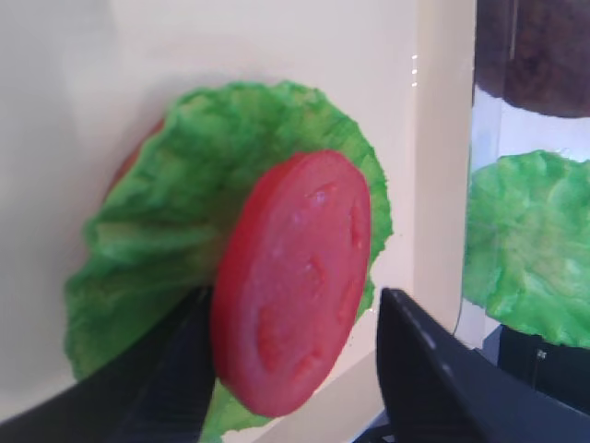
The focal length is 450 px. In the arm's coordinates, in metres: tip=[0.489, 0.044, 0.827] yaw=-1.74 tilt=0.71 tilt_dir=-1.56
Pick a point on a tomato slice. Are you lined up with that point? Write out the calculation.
Tomato slice: pixel (295, 287)
Where the gripper would land if it went straight down: (299, 305)
Gap right in the image ≈ -0.001 m
Gap up in the image ≈ 0.006 m
Image right, in the arm's axes = (cos(yaw), sin(yaw)) = (cos(-1.74), sin(-1.74)) = (-0.168, -0.986)
Image up, in the arm's axes = (-sin(yaw), cos(yaw)) = (0.986, -0.168)
Move = gap right * image right + gap up * image up = -0.001 * (-0.168, -0.986) + 0.006 * (0.986, -0.168) = (0.006, 0.000) m
New position = tip + move = (0.489, 0.044) + (0.006, 0.000) = (0.495, 0.044) m
Length of the move = sqrt(0.006^2 + 0.000^2) = 0.006 m
Lined up (within 0.02 m)? 0.006 < 0.02, so yes
